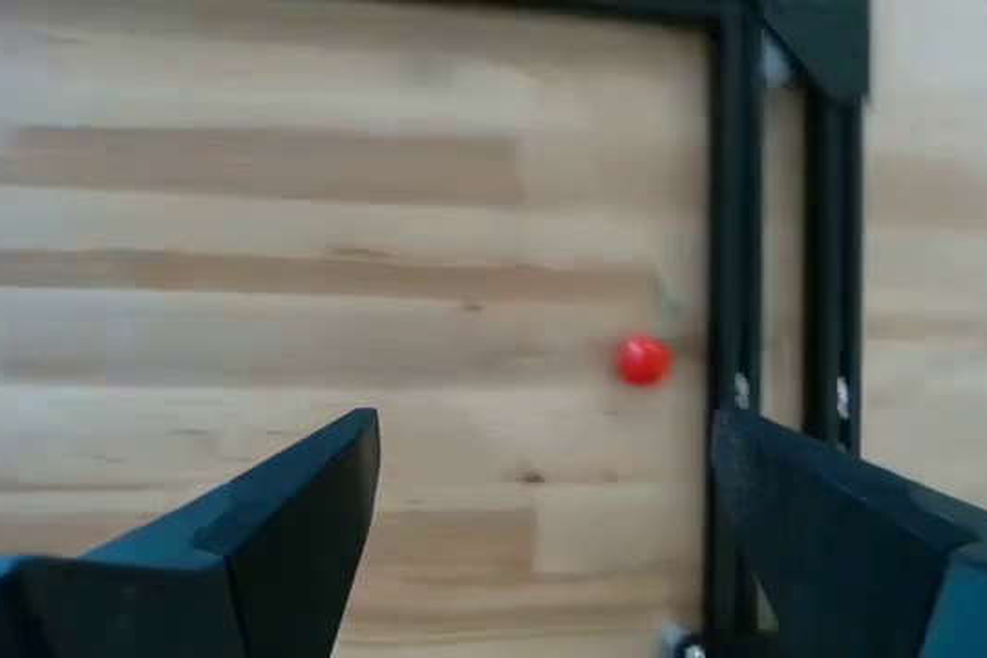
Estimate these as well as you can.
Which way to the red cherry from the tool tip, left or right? Going by the photo, right.
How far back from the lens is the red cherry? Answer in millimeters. 302 millimeters, roughly.
